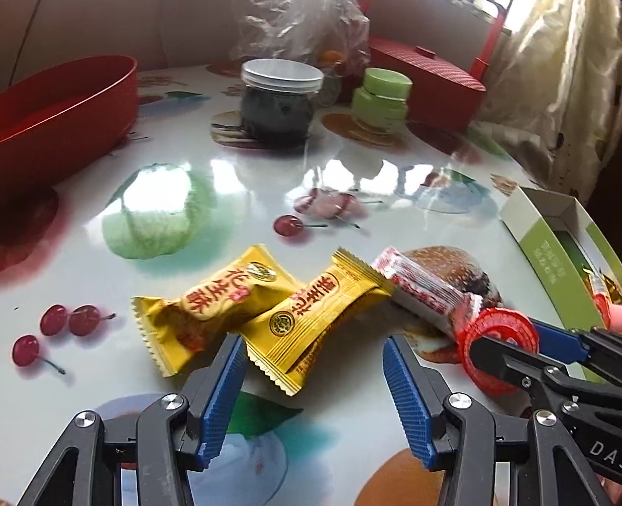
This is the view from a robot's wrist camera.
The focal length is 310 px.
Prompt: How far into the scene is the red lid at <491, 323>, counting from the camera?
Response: 13.3 centimeters.

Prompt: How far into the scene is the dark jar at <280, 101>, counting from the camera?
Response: 23.1 centimeters.

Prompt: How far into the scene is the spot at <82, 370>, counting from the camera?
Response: 10.7 centimeters.

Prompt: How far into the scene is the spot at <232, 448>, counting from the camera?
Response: 10.5 centimeters.

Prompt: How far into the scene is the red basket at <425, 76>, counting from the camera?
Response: 31.7 centimeters.

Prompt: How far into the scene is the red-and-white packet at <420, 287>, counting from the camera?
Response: 15.7 centimeters.

